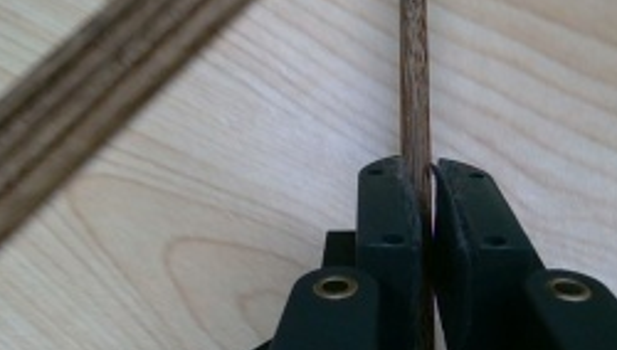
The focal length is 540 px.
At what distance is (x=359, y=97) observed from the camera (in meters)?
0.142

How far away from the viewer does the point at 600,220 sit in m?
0.123

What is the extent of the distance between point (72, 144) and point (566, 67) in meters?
0.130

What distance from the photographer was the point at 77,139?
0.446ft

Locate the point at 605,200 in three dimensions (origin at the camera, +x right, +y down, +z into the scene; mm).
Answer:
(74, 6, 125)

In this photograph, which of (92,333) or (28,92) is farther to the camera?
(28,92)

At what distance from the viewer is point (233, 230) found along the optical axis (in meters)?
0.127

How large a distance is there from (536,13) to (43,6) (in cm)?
14.1

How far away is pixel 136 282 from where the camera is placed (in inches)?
4.85

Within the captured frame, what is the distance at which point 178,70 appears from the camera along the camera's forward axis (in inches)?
5.82

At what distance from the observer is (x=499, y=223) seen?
3.06 inches

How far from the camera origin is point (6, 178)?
132 mm

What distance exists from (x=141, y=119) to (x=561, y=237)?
0.108 metres

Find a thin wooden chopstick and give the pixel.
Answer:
(413,40)

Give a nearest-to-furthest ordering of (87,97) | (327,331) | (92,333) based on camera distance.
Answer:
(327,331), (92,333), (87,97)

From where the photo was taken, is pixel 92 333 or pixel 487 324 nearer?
pixel 487 324

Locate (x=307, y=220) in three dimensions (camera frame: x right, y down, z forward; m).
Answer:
(0.000, 0.011, 0.127)
